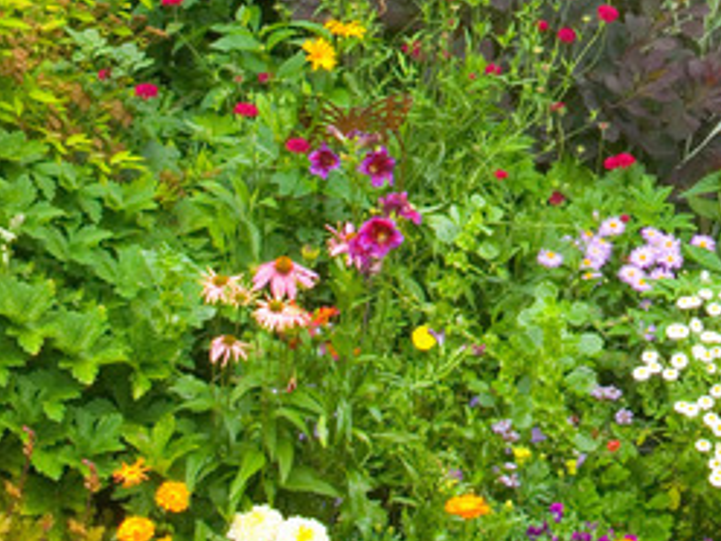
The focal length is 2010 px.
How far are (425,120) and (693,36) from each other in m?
0.87

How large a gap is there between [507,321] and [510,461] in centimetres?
40

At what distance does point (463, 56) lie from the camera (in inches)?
190

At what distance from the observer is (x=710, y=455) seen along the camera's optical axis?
407 cm

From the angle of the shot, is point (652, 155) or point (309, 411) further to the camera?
point (652, 155)

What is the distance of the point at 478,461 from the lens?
4024mm

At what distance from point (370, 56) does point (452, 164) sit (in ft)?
1.14

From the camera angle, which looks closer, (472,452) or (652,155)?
(472,452)

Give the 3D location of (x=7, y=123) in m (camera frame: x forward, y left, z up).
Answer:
(4.24, 0.75, 0.31)

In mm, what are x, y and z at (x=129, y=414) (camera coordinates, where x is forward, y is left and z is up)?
(3898, 450, -280)

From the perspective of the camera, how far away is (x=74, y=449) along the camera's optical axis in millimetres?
3771

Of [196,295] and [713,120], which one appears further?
[713,120]

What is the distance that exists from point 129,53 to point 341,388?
1.07 m

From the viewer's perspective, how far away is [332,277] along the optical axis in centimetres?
402

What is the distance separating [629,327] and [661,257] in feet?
0.57

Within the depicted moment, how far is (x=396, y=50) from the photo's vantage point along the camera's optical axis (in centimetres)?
478

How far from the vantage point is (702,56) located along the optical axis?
4935 millimetres

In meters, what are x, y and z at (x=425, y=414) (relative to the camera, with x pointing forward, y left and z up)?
(4.13, -0.13, -0.29)

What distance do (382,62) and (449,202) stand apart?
543 mm

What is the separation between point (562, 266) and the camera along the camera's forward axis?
14.6 ft

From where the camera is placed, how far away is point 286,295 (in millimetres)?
3778
